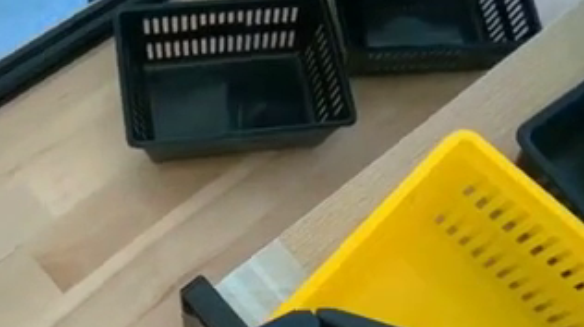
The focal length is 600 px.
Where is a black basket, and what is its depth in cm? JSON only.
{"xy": [233, 69], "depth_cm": 47.7}
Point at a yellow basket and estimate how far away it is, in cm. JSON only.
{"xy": [470, 265], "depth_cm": 26.2}
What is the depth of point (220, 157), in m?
0.45
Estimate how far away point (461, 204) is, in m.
0.25
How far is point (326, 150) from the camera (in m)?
0.46
